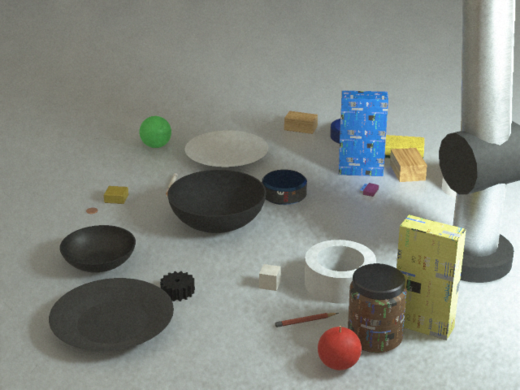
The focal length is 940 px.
### Which is closest to the camera between the block at column 115, row 194 and the cube at column 270, row 277?
the cube

### Which sits further from the lens, the ball at column 155, row 132 or point column 314, row 266?
the ball at column 155, row 132

### Give the depth of the plate at column 226, row 148 relative to the camera. (Unit: m)
1.95 metres

### Tell me: point column 335, row 216 or point column 498, row 153, which is nearer the camera?
point column 498, row 153

### From this vantage point, how far off is point column 88, row 366 in m?
1.34 metres

### Nearer to camera: point column 149, row 287, or point column 147, row 80?
point column 149, row 287

